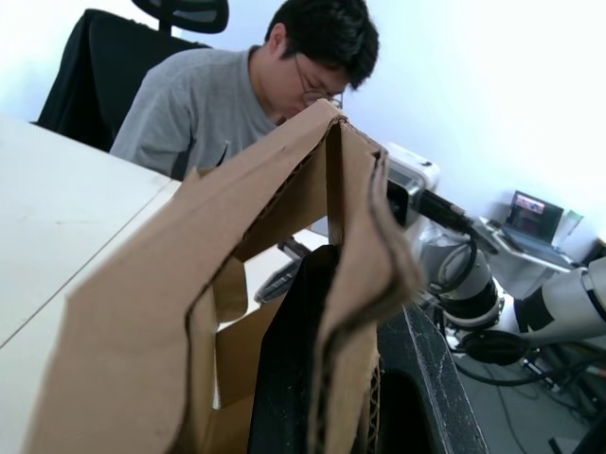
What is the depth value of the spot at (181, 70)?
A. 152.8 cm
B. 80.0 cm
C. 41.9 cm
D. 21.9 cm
B. 80.0 cm
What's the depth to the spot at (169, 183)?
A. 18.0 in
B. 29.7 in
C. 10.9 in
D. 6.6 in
B. 29.7 in
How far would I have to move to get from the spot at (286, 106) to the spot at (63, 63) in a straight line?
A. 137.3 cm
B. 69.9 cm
B. 69.9 cm
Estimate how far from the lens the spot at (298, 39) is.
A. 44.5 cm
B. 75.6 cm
B. 75.6 cm
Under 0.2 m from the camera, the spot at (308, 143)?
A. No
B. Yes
B. Yes
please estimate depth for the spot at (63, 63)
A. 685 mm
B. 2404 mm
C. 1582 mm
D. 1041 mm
D. 1041 mm
